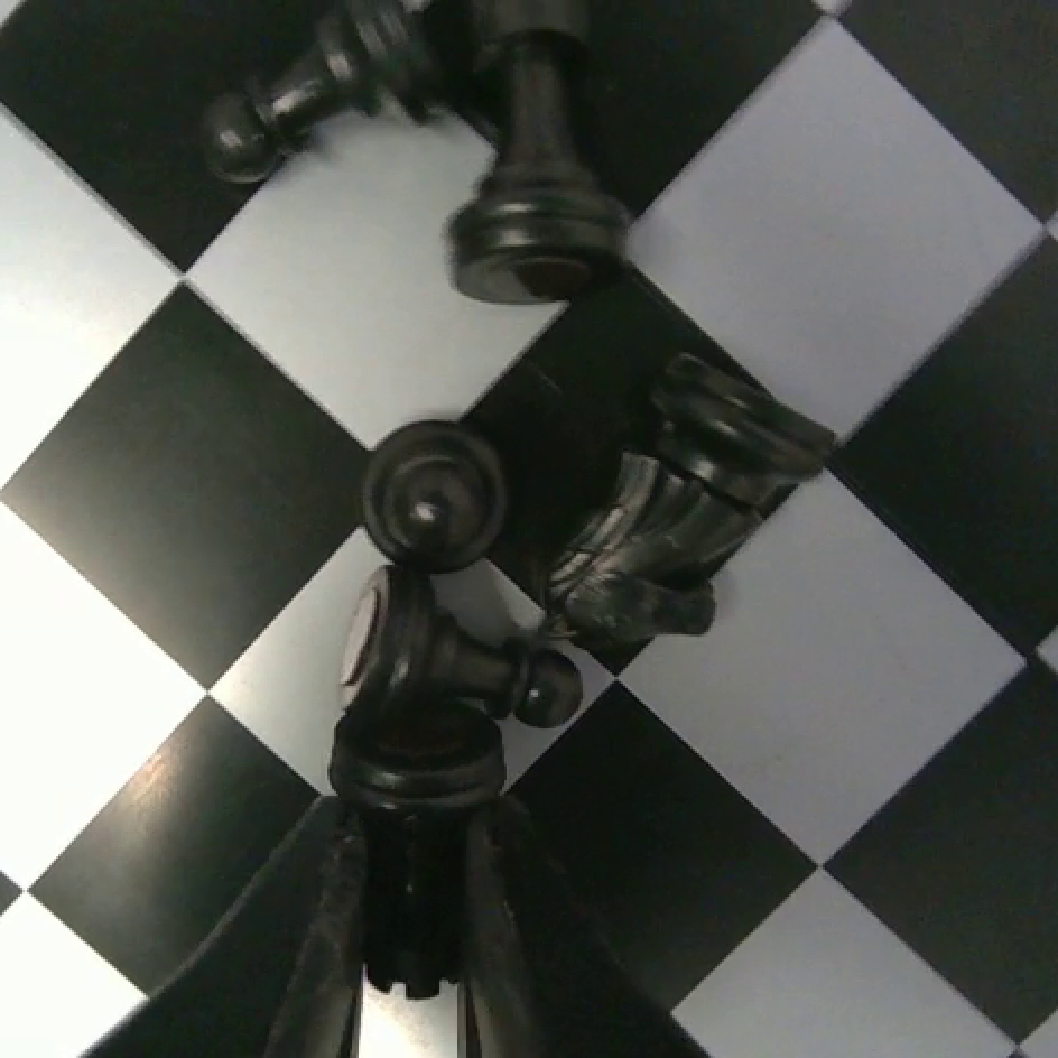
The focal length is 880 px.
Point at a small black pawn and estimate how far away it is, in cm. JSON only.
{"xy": [370, 54], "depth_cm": 7.9}
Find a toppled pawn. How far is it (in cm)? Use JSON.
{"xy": [409, 660], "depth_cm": 8.4}
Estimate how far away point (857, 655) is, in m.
0.10
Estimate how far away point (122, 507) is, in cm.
9.5
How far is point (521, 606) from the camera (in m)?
0.10
